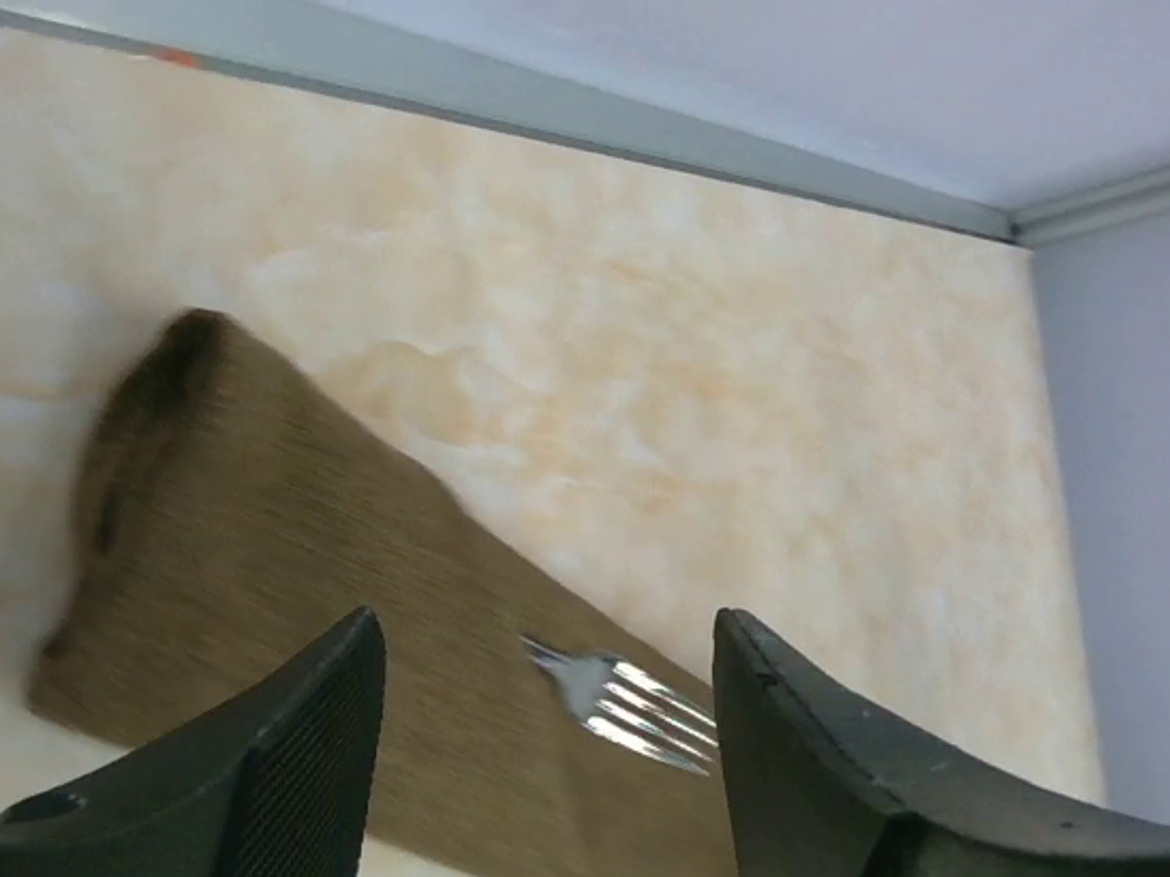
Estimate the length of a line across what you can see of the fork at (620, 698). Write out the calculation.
True size ≈ 2.4 cm
Endpoints: (601, 737), (636, 666)
Apparent size = sqrt((636 - 601)^2 + (737 - 666)^2) = 79 px
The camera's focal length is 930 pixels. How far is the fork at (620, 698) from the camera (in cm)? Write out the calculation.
Depth = focal length * true size / apparent size = 930 * 2.4 / 79 = 28.3 cm
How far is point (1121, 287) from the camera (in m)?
0.73
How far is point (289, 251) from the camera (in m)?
0.23
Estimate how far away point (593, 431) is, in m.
0.31
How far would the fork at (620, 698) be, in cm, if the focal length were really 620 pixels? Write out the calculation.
Depth = focal length * true size / apparent size = 620 * 2.4 / 79 = 18.8 cm
